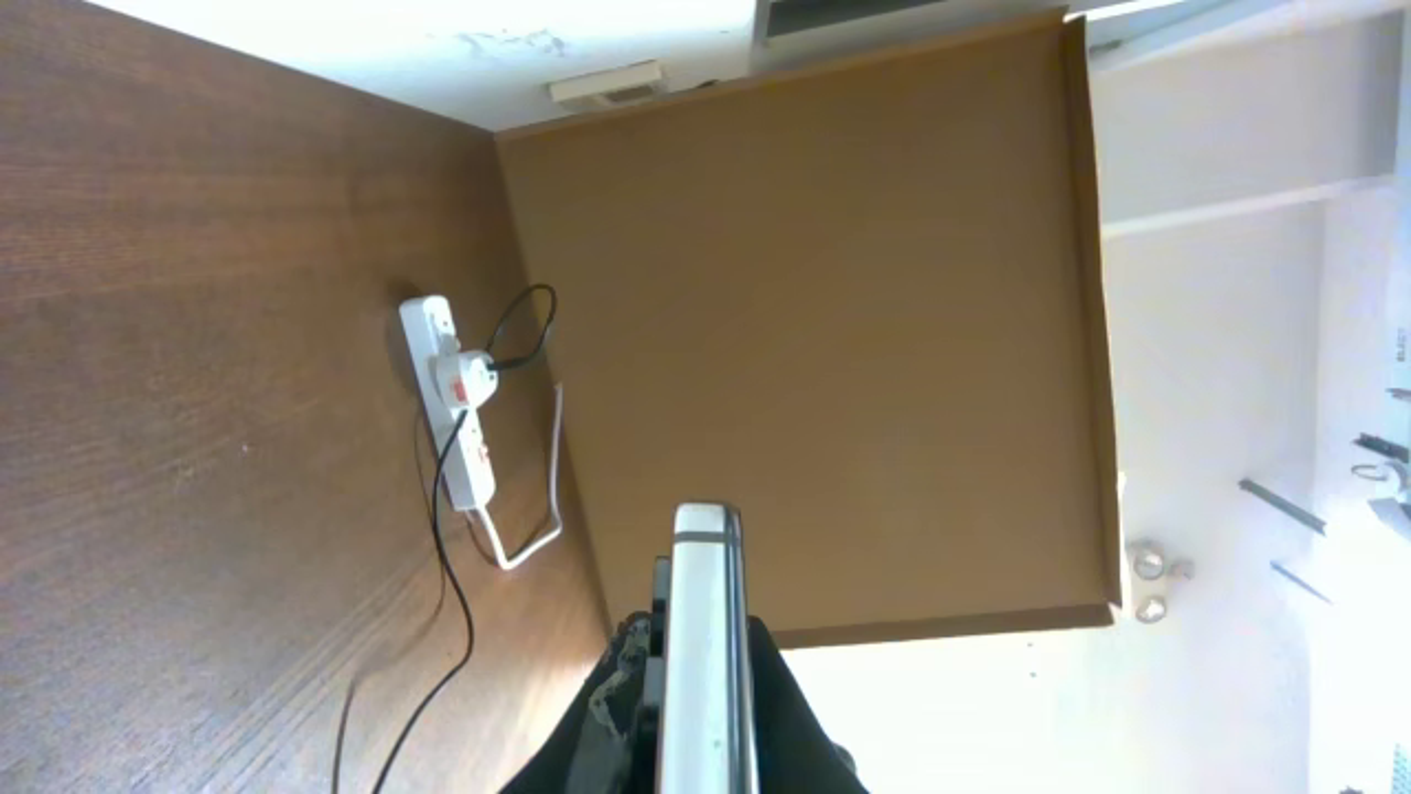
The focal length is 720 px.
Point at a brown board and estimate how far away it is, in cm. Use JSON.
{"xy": [810, 232], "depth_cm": 97.8}
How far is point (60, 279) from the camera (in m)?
0.333
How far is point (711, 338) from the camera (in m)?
1.026
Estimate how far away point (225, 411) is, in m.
0.420
